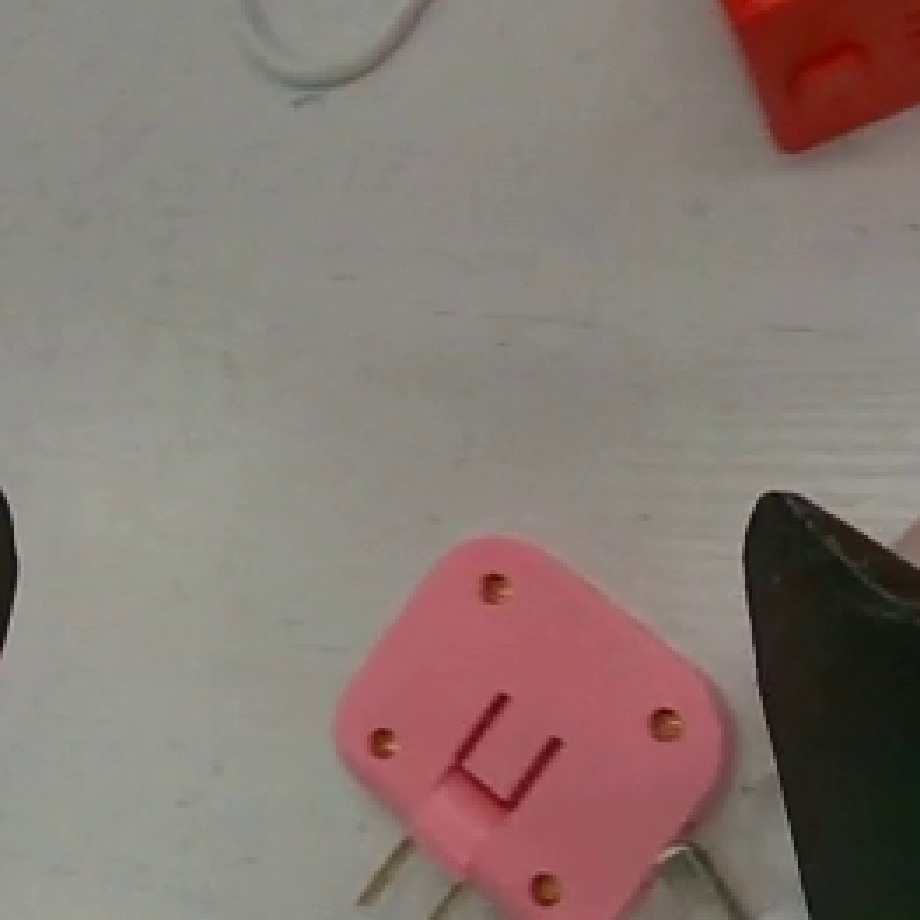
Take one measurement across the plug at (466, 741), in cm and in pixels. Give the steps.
Physical span ≈ 6.5 cm
Opposite edges: (364, 667), (652, 877)
Span in pixels = √((652 - 364)² + (877 - 667)²) = 356 px
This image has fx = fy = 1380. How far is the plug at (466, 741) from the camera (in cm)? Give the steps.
Depth = focal length · physical span / span in pixels = 1380 · 6.5 / 356 = 25.2 cm
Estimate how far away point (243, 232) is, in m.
0.313
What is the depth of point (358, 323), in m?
0.297
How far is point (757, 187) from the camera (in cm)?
27.1
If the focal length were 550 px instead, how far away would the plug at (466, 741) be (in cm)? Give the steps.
Depth = focal length · physical span / span in pixels = 550 · 6.5 / 356 = 10.0 cm
